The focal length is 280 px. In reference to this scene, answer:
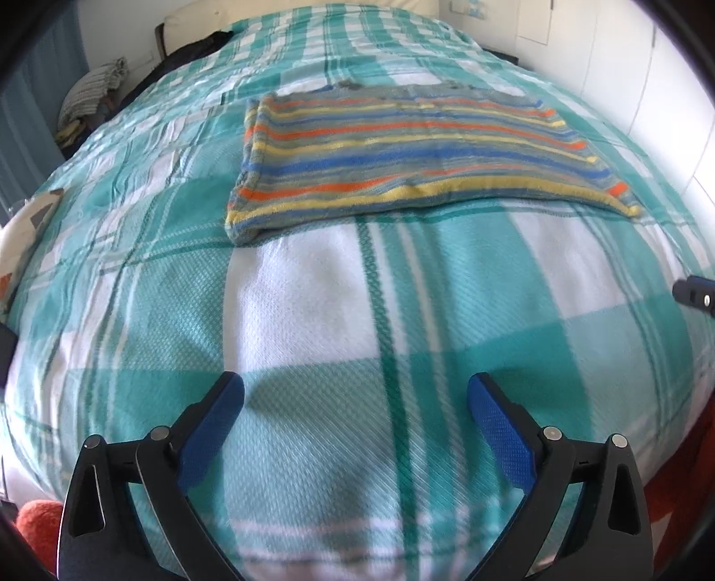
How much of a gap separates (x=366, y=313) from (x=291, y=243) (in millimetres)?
60

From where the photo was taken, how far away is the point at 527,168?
174 mm

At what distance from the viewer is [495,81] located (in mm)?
343

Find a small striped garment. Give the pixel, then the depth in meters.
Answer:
(402, 157), 0.185 meters

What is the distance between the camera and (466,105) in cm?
25.0

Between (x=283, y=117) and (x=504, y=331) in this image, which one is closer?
(x=504, y=331)

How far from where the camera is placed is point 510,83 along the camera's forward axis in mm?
345

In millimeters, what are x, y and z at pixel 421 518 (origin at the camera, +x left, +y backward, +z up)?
(-26, -79, -85)

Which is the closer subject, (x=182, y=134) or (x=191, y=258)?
(x=191, y=258)

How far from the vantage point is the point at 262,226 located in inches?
5.97

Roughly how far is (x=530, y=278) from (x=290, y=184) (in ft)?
0.527

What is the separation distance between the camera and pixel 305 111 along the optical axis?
0.800 feet

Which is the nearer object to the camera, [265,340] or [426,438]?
[426,438]

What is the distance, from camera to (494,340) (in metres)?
0.113

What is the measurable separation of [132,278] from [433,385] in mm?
193

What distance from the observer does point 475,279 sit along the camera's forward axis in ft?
0.425

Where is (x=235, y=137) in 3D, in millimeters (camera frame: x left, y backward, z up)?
(122, -232, 165)

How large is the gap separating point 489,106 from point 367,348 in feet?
1.118
